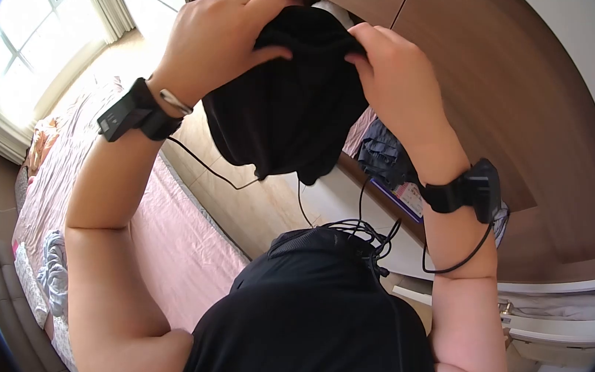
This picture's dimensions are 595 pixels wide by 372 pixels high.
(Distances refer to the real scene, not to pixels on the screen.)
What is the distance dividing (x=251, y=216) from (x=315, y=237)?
110.2 cm

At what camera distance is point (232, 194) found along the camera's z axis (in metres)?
1.50

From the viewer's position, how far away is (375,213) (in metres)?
1.77

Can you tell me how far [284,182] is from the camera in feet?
5.12

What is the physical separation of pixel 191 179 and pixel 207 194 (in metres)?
0.18

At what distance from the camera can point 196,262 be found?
0.93 metres

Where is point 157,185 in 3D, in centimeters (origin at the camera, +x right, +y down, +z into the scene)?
(-71.9, 0.7, 100.4)

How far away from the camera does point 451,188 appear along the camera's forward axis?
20.3 cm

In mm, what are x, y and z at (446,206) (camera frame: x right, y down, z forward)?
(166, 25, 214)

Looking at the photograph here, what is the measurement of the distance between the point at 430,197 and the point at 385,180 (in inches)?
18.86

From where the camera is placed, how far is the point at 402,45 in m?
0.17

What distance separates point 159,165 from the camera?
3.368ft

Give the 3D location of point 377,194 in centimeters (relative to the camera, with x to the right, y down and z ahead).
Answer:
(26.9, 3.0, 73.4)

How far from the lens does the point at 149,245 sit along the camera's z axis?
928 mm

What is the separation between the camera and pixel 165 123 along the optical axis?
0.649 feet

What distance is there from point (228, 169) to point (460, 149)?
1546 millimetres
